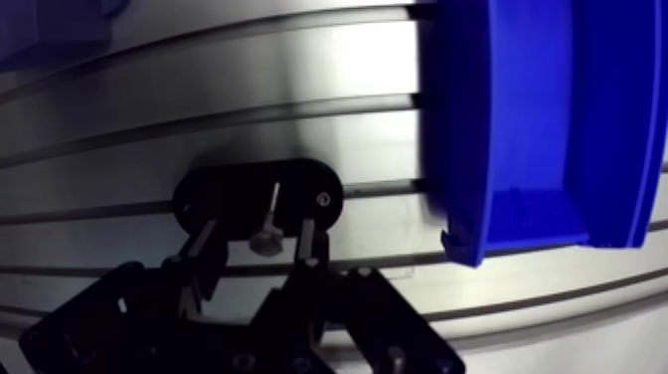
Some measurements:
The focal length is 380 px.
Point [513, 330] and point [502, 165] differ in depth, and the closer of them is point [502, 165].
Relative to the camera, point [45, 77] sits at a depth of 203 millimetres.
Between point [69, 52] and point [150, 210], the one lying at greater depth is point [150, 210].
